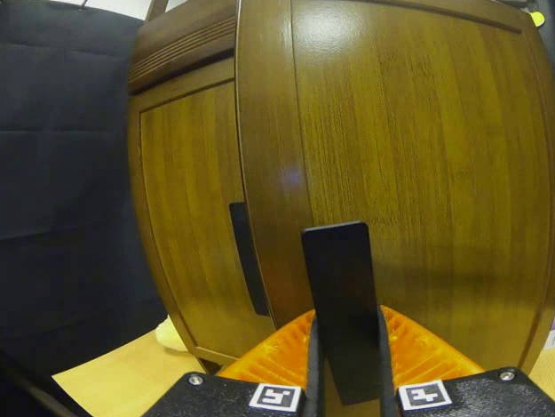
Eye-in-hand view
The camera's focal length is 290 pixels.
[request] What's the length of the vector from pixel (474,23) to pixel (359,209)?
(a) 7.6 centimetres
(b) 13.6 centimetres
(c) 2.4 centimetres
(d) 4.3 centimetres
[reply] b
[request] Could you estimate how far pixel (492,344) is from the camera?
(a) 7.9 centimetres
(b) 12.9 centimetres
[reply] b
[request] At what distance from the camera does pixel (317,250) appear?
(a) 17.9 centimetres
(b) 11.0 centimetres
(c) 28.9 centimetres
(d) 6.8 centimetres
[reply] b
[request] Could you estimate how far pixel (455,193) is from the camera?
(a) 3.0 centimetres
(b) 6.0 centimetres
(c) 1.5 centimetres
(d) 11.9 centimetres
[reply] d
